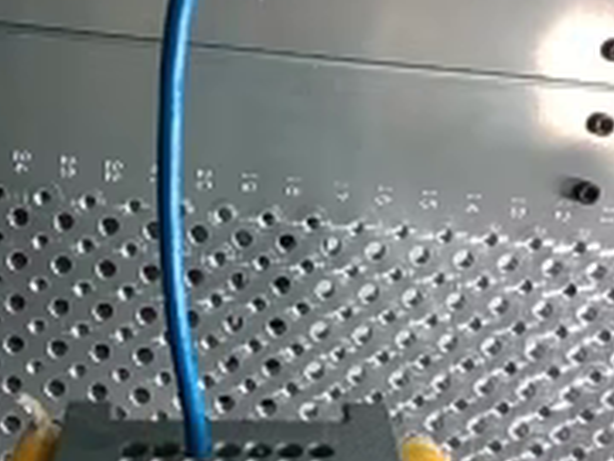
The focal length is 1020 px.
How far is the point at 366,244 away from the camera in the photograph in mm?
464

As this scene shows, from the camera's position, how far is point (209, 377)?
475 millimetres

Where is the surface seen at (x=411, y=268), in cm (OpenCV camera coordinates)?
(4.7, 1.7, 46.8)

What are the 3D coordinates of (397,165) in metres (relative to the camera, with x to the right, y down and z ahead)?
(0.039, -0.028, 0.457)

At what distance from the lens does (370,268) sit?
18.37 inches

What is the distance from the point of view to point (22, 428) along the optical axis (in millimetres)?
471

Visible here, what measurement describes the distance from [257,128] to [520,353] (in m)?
0.16

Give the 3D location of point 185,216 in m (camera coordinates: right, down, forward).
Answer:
(-0.054, -0.006, 0.454)

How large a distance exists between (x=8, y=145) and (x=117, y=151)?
47 millimetres

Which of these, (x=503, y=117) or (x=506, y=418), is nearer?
(x=503, y=117)

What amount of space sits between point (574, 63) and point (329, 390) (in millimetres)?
179

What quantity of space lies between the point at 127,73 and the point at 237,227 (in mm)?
81

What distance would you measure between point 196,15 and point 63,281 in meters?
0.13

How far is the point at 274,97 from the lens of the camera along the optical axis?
0.45 m

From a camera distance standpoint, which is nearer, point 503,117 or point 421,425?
point 503,117

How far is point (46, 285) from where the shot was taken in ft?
1.50

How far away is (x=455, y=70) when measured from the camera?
451 mm

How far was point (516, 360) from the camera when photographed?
0.48m

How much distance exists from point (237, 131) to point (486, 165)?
0.360ft

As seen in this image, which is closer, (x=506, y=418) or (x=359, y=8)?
(x=359, y=8)

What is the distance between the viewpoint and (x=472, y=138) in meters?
0.46
